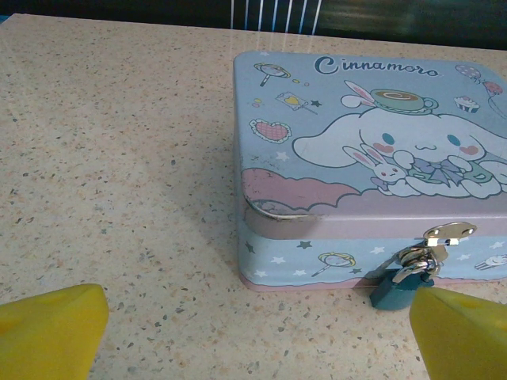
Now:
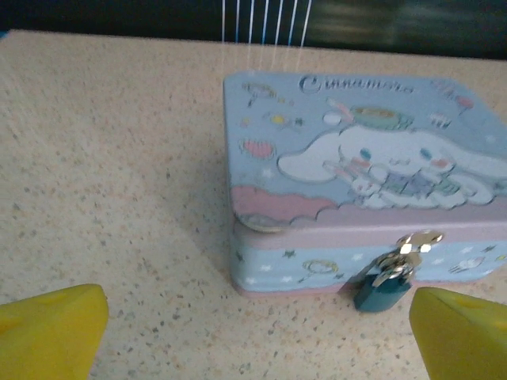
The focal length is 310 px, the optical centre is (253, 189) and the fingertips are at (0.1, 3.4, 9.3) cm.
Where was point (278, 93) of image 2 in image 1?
[292, 74]
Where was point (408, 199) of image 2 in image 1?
[437, 186]
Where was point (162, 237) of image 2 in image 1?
[166, 226]
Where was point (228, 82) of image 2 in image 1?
[239, 62]
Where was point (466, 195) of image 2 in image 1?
[500, 184]
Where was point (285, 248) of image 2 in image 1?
[300, 238]
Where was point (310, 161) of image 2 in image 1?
[329, 145]
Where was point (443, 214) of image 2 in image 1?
[476, 204]
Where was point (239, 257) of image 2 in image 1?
[249, 248]
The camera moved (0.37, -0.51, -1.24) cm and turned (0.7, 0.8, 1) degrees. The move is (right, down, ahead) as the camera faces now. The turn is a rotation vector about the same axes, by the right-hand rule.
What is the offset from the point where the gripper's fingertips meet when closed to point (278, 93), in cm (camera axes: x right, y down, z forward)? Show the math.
Same point in image 1: (292, 74)
Lens distortion: small
Corrected for the turn = (292, 74) rotated by (-0.7, -0.8, -1) degrees = (285, 78)
Shift in y = 78 - 93 = -15 px
Pixels from centre = 78 - 189 = -111 px
Depth = (focal length * move down - pixels from centre * move ahead) / shift = (310 * (-0.51) - (-111) * (-1.24)) / (-15) = (-158.1 - 137.64) / (-15) = -295.74 / (-15) = 19.7 cm
Right of the camera = (x - centre x) * depth / focal length = (278 - 253) * 19.7 / 310 = 1.6 cm
Down from the camera = (y - centre y) * depth / focal length = (93 - 189) * 19.7 / 310 = -6.1 cm
From the fingertips = (right, down, depth) - fingertips = (1.6, -6.1, 19.7) - (0.1, 3.4, 9.3) = (1.5, -9.5, 10.4) cm
Between the fingers? no
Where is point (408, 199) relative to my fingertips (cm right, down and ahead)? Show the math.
Same point in image 1: (437, 186)
Lens distortion: small
Corrected for the turn = (437, 186) rotated by (-0.7, -0.8, -1) degrees = (431, 187)
Shift in x = 431 - 408 = 23 px
Pixels from centre = 431 - 253 = 178 px
Depth = (focal length * move right - pixels from centre * move ahead) / shift = (310 * 0.37 - 178 * (-1.24)) / 23 = (114.7 - (-220.72)) / 23 = 335.42 / 23 = 14.6 cm
Right of the camera = (x - centre x) * depth / focal length = (408 - 253) * 14.6 / 310 = 7.3 cm
Down from the camera = (y - centre y) * depth / focal length = (199 - 189) * 14.6 / 310 = 0.5 cm
From the fingertips = (right, down, depth) - fingertips = (7.3, 0.5, 14.6) - (0.1, 3.4, 9.3) = (7.2, -2.9, 5.3) cm
Between the fingers? no
